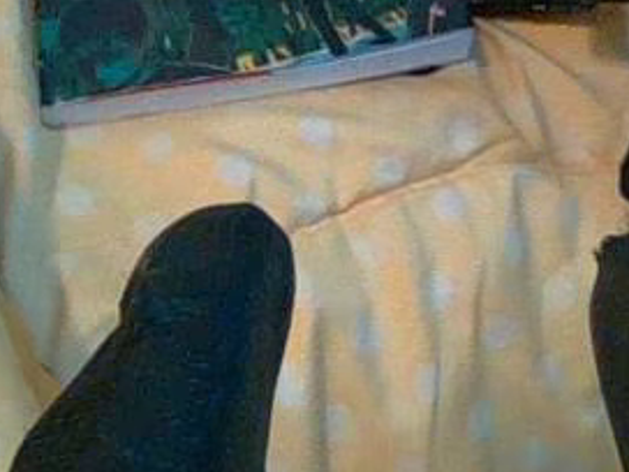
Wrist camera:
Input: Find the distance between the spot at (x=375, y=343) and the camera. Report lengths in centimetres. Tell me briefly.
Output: From where the picture was taken, the spot at (x=375, y=343) is about 28.0 centimetres away.
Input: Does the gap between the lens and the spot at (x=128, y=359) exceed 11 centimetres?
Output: No.
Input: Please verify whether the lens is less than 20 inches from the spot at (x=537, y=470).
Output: Yes.
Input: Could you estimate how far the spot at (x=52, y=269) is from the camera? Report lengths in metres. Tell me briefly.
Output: The estimated depth of the spot at (x=52, y=269) from the camera is 0.265 metres.
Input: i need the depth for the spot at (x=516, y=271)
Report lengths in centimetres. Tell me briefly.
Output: The camera is separated from the spot at (x=516, y=271) by 29.8 centimetres.
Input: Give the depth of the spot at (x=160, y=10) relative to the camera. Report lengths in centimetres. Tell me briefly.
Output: The estimated depth of the spot at (x=160, y=10) from the camera is 30.5 centimetres.
